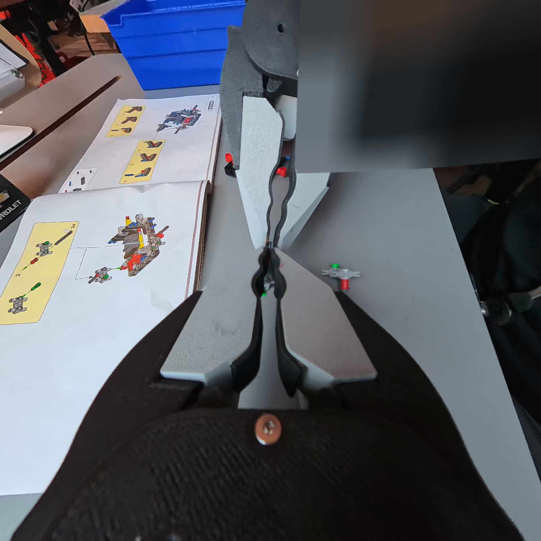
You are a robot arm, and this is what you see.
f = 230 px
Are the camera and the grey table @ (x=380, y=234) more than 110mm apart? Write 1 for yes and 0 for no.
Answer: 1
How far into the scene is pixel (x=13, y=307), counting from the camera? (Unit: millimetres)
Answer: 197mm.
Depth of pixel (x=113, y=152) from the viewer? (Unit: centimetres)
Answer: 32.3cm.
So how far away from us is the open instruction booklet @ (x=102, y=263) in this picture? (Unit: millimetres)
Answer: 214mm.
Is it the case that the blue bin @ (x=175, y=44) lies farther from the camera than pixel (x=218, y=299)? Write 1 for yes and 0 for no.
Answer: 1
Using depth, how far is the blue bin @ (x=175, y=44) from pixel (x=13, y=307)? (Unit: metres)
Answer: 0.465m.
